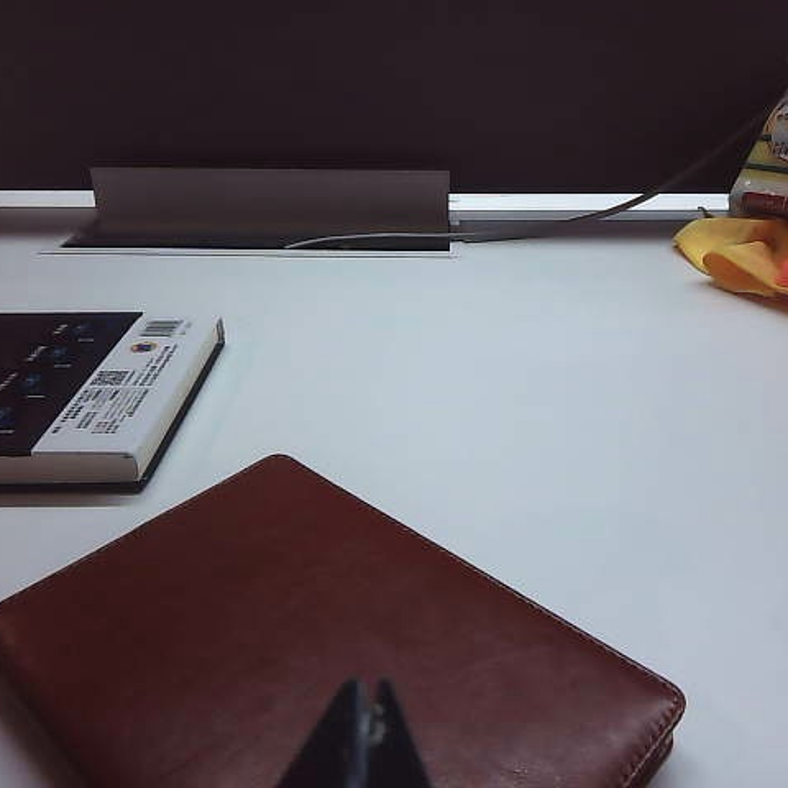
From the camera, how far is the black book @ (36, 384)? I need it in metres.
The distance between the camera and the black book @ (36, 384) comes out to 0.435 m.
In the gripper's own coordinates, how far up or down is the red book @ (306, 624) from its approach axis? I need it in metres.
The gripper's vertical error to the red book @ (306, 624), expressed in its own frame, is 0.136 m down.
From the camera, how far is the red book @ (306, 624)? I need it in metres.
The distance between the camera and the red book @ (306, 624) comes out to 0.277 m.
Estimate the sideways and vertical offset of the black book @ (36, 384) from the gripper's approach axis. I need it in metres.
Aligning the claw with the black book @ (36, 384) in the end effector's frame takes 0.226 m left and 0.142 m down.
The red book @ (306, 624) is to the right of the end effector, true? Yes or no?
No.
